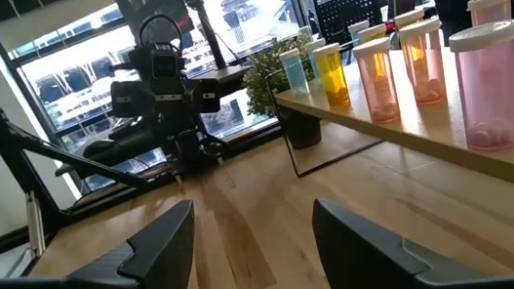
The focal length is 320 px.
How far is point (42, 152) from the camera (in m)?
0.713
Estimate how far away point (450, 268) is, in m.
0.062
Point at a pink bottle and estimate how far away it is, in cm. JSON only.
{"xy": [490, 6], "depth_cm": 23.8}
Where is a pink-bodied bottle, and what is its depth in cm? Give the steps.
Location: (371, 53)
Endpoints: (370, 41), (390, 121)
Size in the image = √((390 − 370)² + (121 − 41)²) = 82 px
Real size ≈ 6.4 cm
Depth = focal length × real size ÷ size in the image = 320 × 6.4 ÷ 82 = 25.0 cm
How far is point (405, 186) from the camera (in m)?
0.414
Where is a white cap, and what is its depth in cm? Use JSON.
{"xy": [488, 34], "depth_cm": 15.8}
